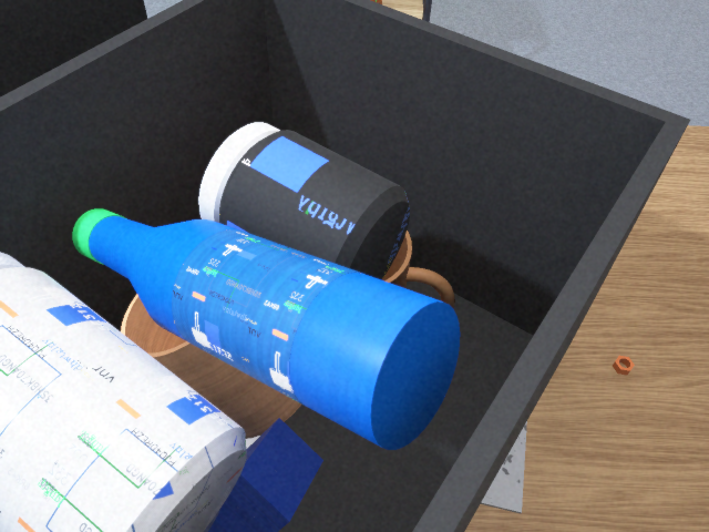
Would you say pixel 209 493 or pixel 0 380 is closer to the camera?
pixel 0 380

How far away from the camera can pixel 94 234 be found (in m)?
0.351

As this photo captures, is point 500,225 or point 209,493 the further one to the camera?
point 500,225

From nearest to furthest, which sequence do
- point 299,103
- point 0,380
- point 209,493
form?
point 0,380, point 209,493, point 299,103

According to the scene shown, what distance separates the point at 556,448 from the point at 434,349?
0.250 m

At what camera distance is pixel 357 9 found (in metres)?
0.406

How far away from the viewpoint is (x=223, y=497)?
0.260 m

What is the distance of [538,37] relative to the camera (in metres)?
2.485

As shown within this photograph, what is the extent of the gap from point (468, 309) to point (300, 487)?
0.227 m

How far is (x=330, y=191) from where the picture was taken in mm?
317

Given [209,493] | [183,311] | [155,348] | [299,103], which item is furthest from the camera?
[299,103]

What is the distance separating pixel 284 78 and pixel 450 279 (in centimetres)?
20.9

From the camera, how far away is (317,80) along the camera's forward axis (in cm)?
46.8

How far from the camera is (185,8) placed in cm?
39.4

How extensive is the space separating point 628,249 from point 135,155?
429mm

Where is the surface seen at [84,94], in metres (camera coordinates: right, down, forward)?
(-0.154, -0.097, 0.359)

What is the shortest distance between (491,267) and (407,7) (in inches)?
56.86

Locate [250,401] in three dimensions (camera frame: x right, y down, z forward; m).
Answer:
(-0.061, 0.080, 0.373)

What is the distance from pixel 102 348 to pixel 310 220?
120 mm

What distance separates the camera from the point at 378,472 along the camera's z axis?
16.87 inches

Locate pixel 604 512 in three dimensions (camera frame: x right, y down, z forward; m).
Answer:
(0.166, 0.164, 0.419)

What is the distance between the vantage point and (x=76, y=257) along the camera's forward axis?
1.354 feet

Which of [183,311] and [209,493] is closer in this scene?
[209,493]
